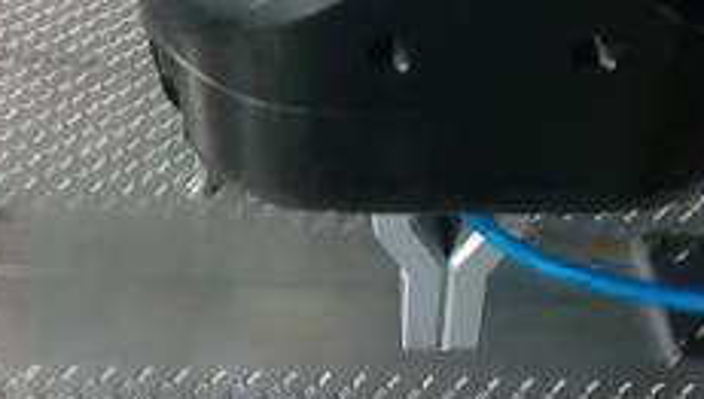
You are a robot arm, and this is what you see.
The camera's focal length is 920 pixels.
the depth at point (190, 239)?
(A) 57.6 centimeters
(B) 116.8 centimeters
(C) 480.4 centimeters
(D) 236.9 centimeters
A
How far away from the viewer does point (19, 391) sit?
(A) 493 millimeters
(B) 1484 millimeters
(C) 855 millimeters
A
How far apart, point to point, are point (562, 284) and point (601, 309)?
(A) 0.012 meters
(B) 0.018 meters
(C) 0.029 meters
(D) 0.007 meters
C
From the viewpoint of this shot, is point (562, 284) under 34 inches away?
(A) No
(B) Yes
B
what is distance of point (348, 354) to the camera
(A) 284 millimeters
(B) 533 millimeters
B
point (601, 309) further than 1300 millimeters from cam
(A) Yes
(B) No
B
